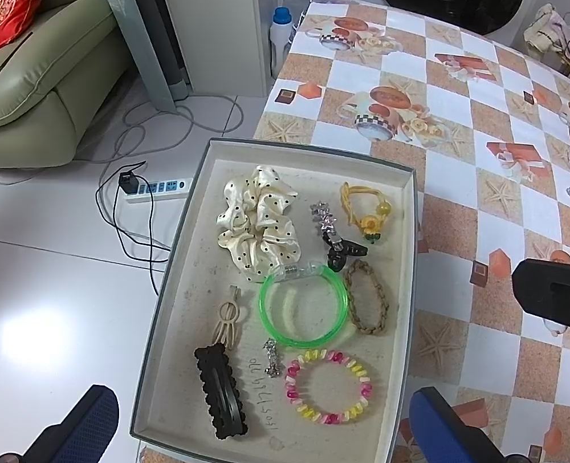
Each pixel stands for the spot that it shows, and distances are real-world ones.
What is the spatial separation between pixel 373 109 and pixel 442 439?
1.316ft

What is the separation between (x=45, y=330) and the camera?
2.775 feet

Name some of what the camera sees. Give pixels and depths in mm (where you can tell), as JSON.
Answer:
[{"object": "cream dotted scrunchie", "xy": [257, 223], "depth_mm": 307}, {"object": "silver-and-black clip", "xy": [334, 240], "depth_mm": 305}, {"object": "beige clip", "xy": [228, 323], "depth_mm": 292}, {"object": "yellow flower hair tie", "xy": [365, 215]}, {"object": "braided brown bracelet", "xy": [365, 297]}, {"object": "small silver charm", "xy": [272, 357], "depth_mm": 282}]

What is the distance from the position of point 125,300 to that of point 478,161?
88.9 cm

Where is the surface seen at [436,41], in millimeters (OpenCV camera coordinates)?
(249, -320, 481)

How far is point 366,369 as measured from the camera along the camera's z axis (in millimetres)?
281

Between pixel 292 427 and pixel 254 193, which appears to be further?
pixel 254 193

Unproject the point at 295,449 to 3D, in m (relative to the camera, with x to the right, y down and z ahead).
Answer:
(0.011, 0.179, 0.251)

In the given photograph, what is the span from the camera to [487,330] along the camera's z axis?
29.8cm

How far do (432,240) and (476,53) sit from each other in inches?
15.17

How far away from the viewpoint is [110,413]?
0.286 ft

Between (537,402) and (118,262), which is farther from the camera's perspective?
(118,262)

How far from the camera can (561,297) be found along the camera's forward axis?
0.275ft

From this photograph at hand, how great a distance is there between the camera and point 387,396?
0.27 meters

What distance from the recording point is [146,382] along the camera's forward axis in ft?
0.84

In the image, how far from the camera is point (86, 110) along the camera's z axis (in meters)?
0.89

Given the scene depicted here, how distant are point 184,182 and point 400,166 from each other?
800mm

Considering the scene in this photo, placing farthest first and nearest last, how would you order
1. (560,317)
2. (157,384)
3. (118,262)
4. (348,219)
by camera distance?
(118,262), (348,219), (157,384), (560,317)
